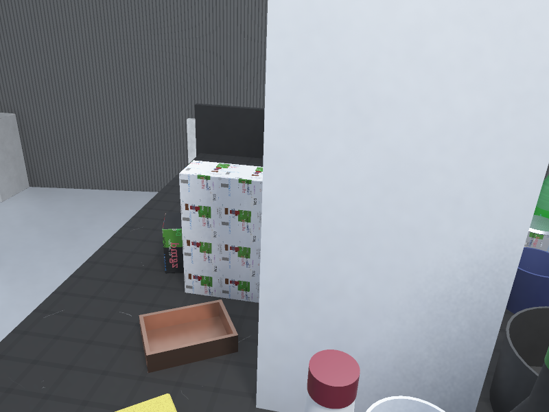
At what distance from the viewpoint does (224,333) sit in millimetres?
634

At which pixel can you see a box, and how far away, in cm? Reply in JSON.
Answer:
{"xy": [222, 229], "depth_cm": 66.6}

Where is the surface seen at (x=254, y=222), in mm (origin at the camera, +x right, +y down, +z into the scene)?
(-29, 23, 652)

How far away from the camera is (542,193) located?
0.794 metres

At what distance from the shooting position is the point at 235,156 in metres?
1.375

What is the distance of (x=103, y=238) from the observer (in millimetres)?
2727

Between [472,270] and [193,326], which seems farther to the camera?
[193,326]

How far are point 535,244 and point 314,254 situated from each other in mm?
491

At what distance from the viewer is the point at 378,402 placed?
39.9 centimetres

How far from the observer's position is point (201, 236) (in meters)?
0.677

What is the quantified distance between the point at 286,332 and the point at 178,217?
14.73 inches

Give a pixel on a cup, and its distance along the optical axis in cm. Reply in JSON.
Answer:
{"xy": [530, 283], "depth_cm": 66.6}

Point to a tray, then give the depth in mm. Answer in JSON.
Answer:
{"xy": [186, 332], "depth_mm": 634}

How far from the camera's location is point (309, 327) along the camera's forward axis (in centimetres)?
46.4

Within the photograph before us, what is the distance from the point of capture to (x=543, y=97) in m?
0.340

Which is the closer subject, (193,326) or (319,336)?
(319,336)

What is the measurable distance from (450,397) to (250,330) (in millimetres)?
281

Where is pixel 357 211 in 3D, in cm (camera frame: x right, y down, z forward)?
(7.4, 0.5, 40.4)

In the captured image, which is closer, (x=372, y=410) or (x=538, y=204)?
(x=372, y=410)

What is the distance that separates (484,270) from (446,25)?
21.0 cm
